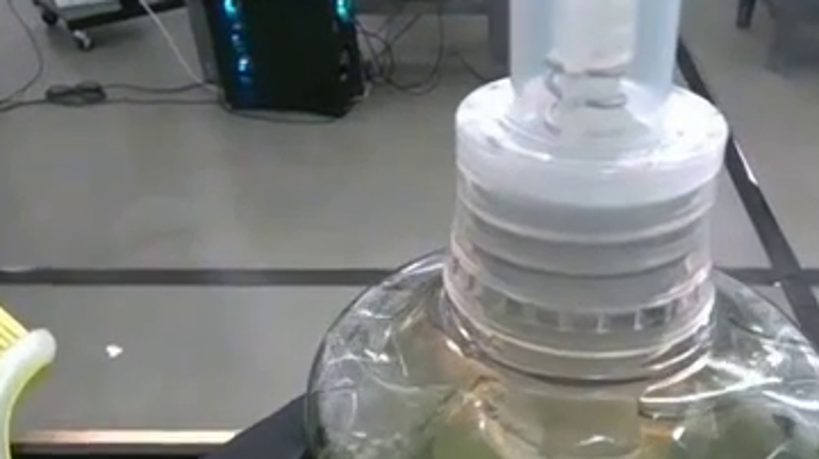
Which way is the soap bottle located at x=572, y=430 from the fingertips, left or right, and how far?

4 mm left

